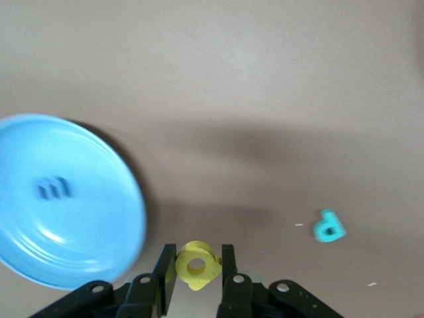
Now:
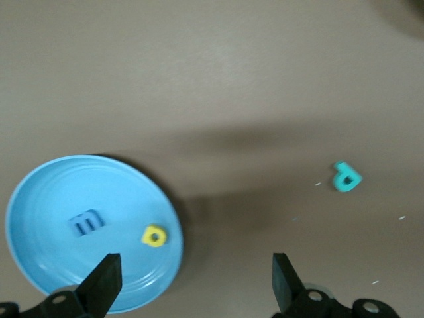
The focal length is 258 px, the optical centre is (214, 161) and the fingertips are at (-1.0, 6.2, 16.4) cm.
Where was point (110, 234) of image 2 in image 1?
[73, 207]
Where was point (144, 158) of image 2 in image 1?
[130, 143]
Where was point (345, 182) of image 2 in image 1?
[326, 233]
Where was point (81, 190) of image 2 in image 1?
[55, 154]
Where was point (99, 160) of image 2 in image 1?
[81, 132]
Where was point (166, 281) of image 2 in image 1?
[111, 276]
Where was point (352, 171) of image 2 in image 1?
[337, 223]
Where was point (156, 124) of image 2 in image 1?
[152, 111]
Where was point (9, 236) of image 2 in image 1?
out of view
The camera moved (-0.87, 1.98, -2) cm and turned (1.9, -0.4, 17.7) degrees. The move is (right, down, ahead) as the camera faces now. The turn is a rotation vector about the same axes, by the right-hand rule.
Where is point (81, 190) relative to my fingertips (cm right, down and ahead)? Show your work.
Same point in image 1: (55, 154)
Lens distortion: small
With the camera's turn undone = (55, 154) rotated by (-1.9, 0.4, -17.7) degrees = (64, 211)
Shift in y = 211 - 190 = 21 px
Pixels from centre = 211 - 161 = 50 px
Depth = (focal length * move down - pixels from centre * move ahead) / shift = (258 * 1.98 - 50 * (-2)) / 21 = (510.84 - (-100)) / 21 = 610.84 / 21 = 29.1 cm
Right of the camera: about -15.2 cm
Down from the camera: about 3.3 cm
Offset = (right, down, depth) - fingertips = (-15.2, 3.3, 29.1) - (-1.0, 6.2, 16.4) = (-14.2, -2.9, 12.7) cm
Would the fingertips close on that exact spot? no
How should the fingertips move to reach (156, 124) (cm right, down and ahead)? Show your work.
Same point in image 1: (152, 111)
Lens distortion: small
With the camera's turn undone = (152, 111) rotated by (-1.9, 0.4, -17.7) degrees = (143, 141)
Shift in y = 141 - 124 = 17 px
Pixels from centre = 141 - 161 = -20 px
Depth = (focal length * move down - pixels from centre * move ahead) / shift = (258 * 1.98 - (-20) * (-2)) / 17 = (510.84 - 40) / 17 = 470.84 / 17 = 27.7 cm
Right of the camera = (x - centre x) * depth / focal length = (156 - 214) * 27.7 / 258 = -6.2 cm
Down from the camera = (y - centre y) * depth / focal length = (124 - 161) * 27.7 / 258 = -4.0 cm
Offset = (right, down, depth) - fingertips = (-6.2, -4.0, 27.7) - (-1.0, 6.2, 16.4) = (-5.2, -10.2, 11.3) cm
Would the fingertips close on that exact spot? no
